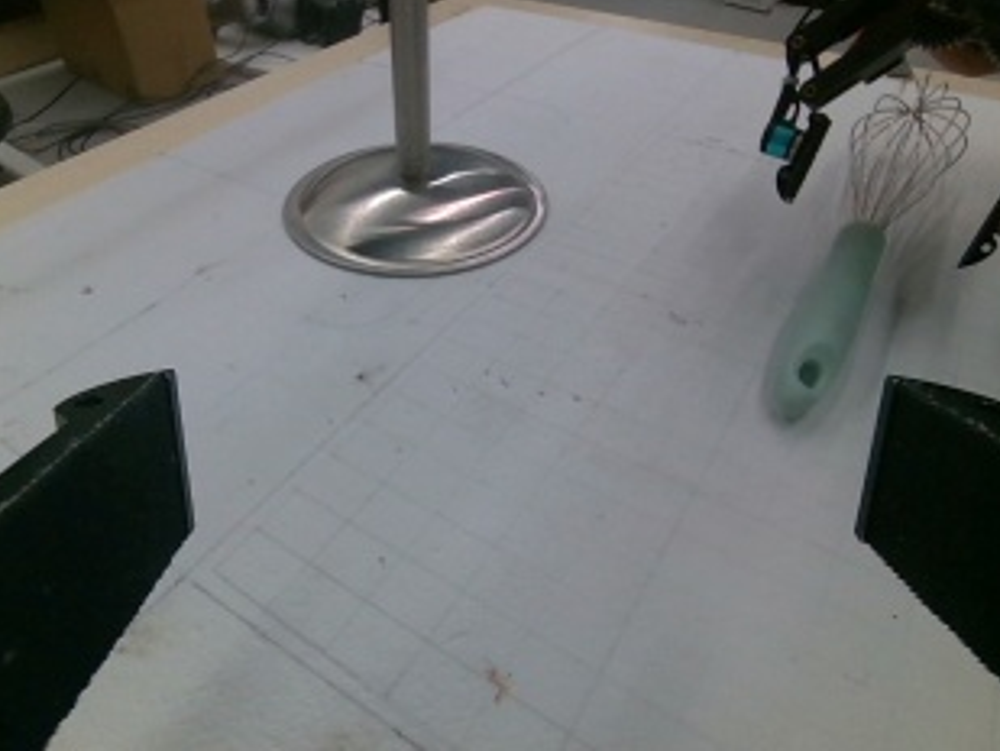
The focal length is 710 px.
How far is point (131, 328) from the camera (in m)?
0.322
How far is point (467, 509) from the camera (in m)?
0.246
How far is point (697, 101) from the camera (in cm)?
51.2
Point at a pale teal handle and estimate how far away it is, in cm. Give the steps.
Position in the image: (817, 335)
Opposite edges: (794, 305), (855, 335)
Span in the image = √((855 − 794)² + (335 − 305)²) = 68 px
Real span ≈ 2.7 cm
Distance = focal length × real span ÷ span in the image = 710 × 2.7 ÷ 68 = 28.2 cm
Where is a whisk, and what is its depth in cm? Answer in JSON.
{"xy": [907, 140], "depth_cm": 46.2}
